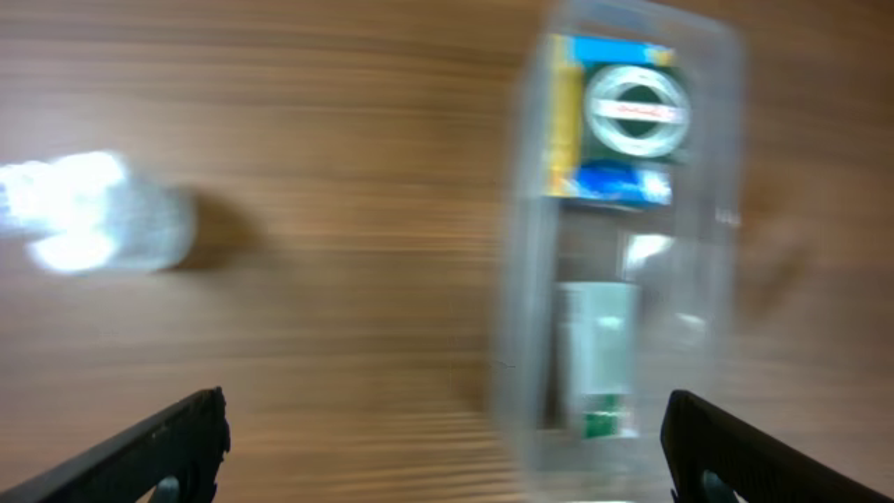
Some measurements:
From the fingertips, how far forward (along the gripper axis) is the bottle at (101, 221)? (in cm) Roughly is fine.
13 cm

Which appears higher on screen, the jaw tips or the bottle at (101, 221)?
the bottle at (101, 221)

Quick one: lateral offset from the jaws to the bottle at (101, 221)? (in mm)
left by 170 mm

